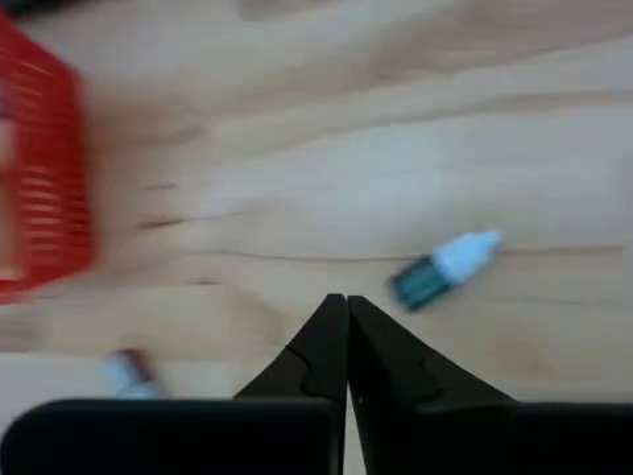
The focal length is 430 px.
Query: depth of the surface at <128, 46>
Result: 25.3 cm
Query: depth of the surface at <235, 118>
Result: 22.8 cm
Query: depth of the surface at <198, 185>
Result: 23.9 cm
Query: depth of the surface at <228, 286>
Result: 23.4 cm
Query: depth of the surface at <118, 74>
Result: 25.7 cm
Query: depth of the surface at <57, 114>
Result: 24.4 cm
